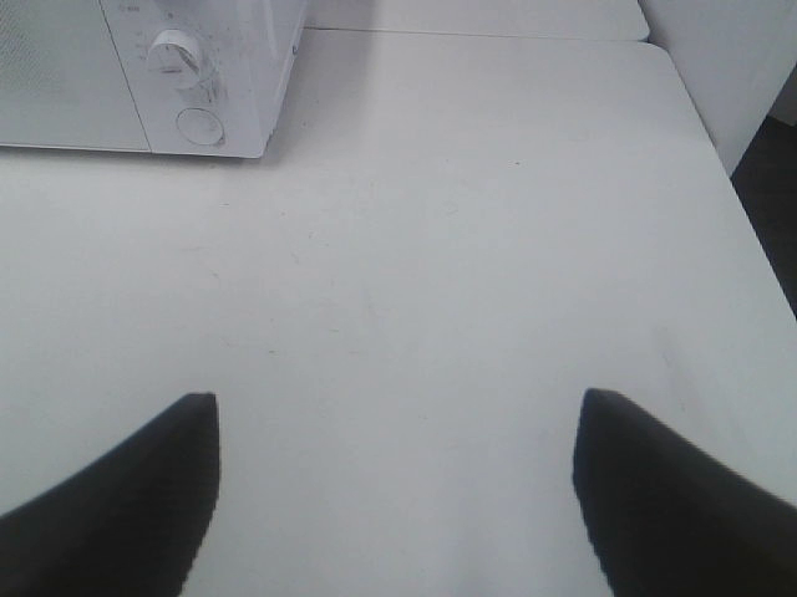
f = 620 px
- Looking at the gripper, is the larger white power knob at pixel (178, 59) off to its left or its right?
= left
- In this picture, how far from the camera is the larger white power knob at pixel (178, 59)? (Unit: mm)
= 431
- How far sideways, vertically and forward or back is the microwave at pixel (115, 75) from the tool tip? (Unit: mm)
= left 201, up 45 and forward 389
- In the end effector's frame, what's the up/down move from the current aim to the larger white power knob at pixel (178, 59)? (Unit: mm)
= up 57
